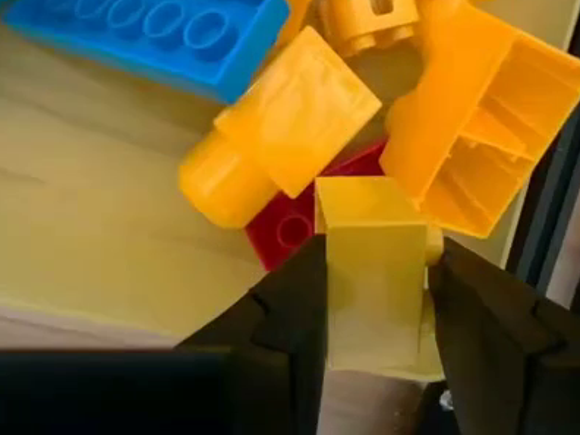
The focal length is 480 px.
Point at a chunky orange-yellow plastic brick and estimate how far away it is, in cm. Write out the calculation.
Location: (281, 134)
Edge pixels: (202, 211), (347, 66)
Span in the image = √((347 − 202)² + (211 − 66)²) = 205 px
Physical span ≈ 5.7 cm
Depth = focal length × physical span / span in the image = 480 × 5.7 / 205 = 13.3 cm
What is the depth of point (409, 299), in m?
0.093
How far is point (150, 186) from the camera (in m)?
0.185
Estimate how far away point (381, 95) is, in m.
0.204
